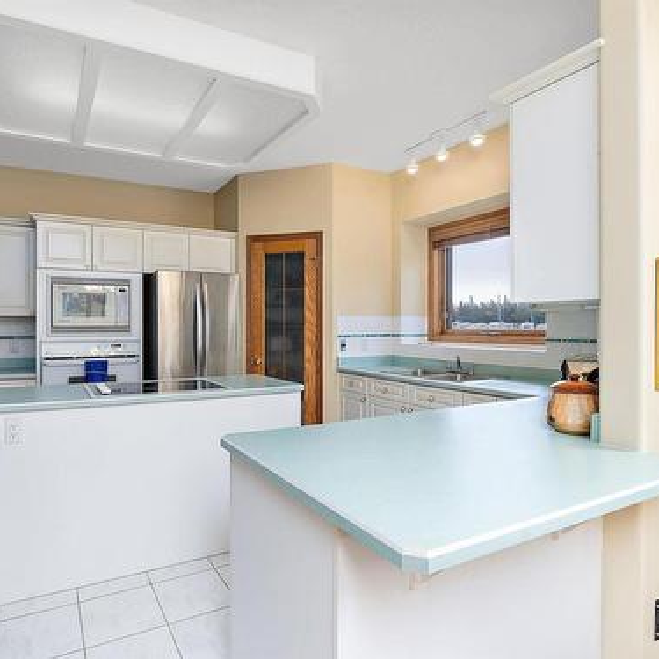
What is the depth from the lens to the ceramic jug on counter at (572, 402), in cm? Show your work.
Opposite edges: (572, 376), (572, 435)
Physical size across the view: about 19.1 cm
Size in pixels = 435 - 376 = 59 px
Focal length: about 460 px
Distance from the camera = focal length * physical size / size in pixels = 460 * 19.1 / 59 = 148.9 cm
